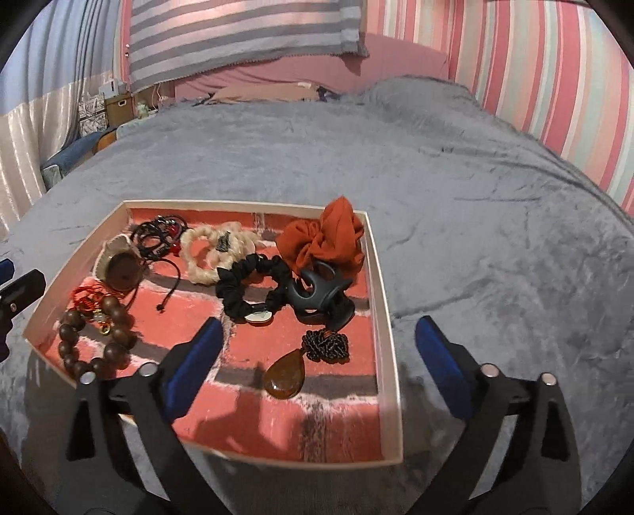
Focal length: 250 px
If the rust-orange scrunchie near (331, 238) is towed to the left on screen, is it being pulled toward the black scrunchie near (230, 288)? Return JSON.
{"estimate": "yes"}

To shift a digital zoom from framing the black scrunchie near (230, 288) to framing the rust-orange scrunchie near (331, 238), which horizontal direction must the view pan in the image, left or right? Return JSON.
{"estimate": "right"}

